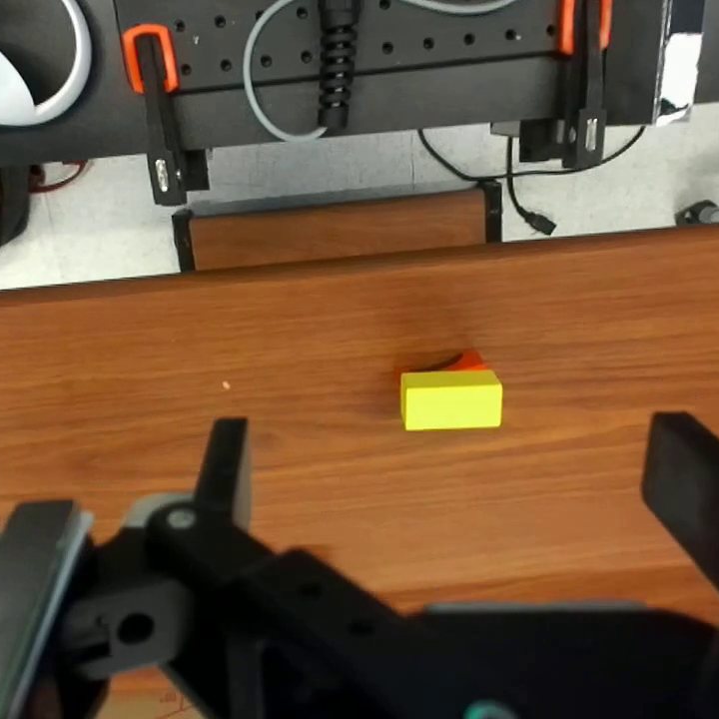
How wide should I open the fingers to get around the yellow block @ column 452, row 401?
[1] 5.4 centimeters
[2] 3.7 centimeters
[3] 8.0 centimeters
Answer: 2
